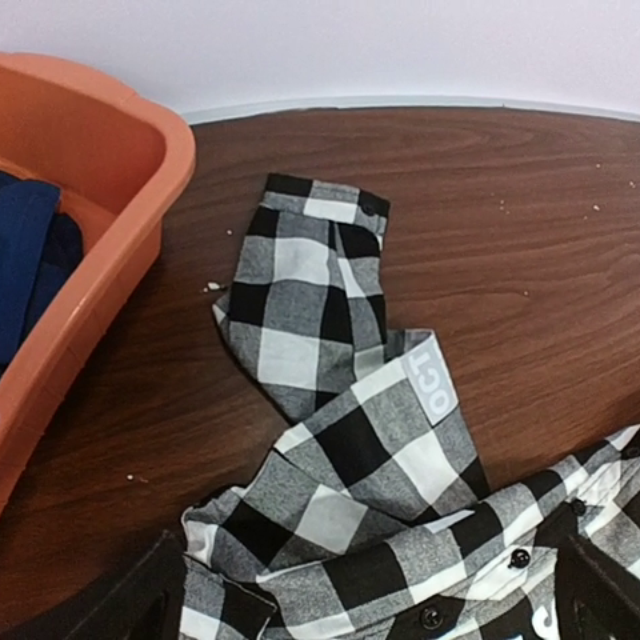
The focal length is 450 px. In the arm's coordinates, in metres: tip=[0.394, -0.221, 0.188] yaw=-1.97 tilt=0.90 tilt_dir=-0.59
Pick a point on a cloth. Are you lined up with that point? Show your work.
Cloth: pixel (370, 530)
Spot straight below the gripper: (301, 546)
Error right in the image ≈ 0.041 m
Error up in the image ≈ 0.012 m
Image right, in the arm's axes = (cos(yaw), sin(yaw)) = (cos(-1.97), sin(-1.97)) = (-0.389, -0.921)
Image up, in the arm's axes = (-sin(yaw), cos(yaw)) = (0.921, -0.389)
Move = error right × image right + error up × image up = 0.041 × (-0.389, -0.921) + 0.012 × (0.921, -0.389) = (-0.005, -0.042) m
Target = tip + move = (0.394, -0.221) + (-0.005, -0.042) = (0.389, -0.263) m
Distance to move = √((-0.005)² + (-0.042)²) = 0.042 m
Lined up (within 0.02 m)? 0.042 ≥ 0.02, so no
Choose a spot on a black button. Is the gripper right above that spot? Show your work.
Black button: pixel (431, 619)
Spot straight below the gripper: (301, 546)
Error right in the image ≈ 0.068 m
Error up in the image ≈ -0.040 m
Image right, in the arm's axes = (cos(yaw), sin(yaw)) = (cos(-1.97), sin(-1.97)) = (-0.389, -0.921)
Image up, in the arm's axes = (-sin(yaw), cos(yaw)) = (0.921, -0.389)
Move = error right × image right + error up × image up = 0.068 × (-0.389, -0.921) + (-0.040) × (0.921, -0.389) = (-0.063, -0.047) m
Target = tip + move = (0.394, -0.221) + (-0.063, -0.047) = (0.331, -0.268) m
Distance to move = √((-0.063)² + (-0.047)²) = 0.079 m
Lined up (within 0.02 m)? 0.079 ≥ 0.02, so no
